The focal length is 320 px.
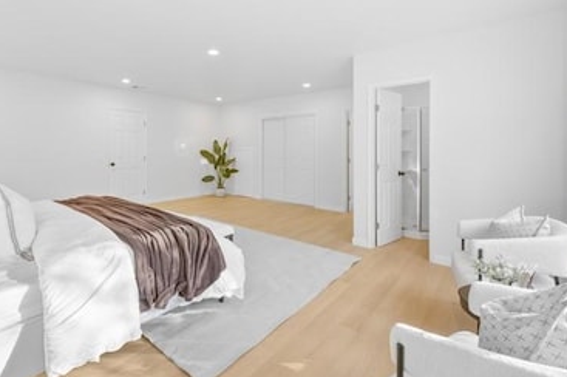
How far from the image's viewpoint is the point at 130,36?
3056mm

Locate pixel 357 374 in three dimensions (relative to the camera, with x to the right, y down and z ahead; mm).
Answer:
(368, 1009, 2003)

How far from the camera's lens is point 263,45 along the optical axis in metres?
3.57

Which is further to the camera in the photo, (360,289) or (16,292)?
(360,289)

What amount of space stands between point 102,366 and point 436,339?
5.79 ft

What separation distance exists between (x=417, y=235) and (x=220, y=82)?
3.96 metres

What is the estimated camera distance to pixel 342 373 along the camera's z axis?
6.58 ft

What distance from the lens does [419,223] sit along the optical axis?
4938mm

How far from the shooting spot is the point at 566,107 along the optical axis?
9.99 ft

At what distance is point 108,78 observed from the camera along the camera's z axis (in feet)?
15.9

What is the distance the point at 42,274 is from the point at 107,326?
0.46m

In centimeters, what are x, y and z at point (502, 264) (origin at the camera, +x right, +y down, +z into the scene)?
(122, 41, 213)

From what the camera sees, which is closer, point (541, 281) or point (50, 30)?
point (541, 281)

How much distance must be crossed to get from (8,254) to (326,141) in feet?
18.7

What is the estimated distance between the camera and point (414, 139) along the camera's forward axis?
16.2 ft

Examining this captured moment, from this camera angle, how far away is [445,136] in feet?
12.0

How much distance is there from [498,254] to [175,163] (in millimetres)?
6196

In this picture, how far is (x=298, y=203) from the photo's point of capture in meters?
7.13

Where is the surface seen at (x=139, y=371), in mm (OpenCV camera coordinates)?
(-845, 1014, 1832)

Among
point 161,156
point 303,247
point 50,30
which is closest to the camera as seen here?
point 50,30

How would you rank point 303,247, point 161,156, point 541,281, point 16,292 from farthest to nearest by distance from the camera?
point 161,156, point 303,247, point 541,281, point 16,292

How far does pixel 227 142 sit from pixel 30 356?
6.64 m

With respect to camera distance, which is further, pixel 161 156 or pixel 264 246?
pixel 161 156
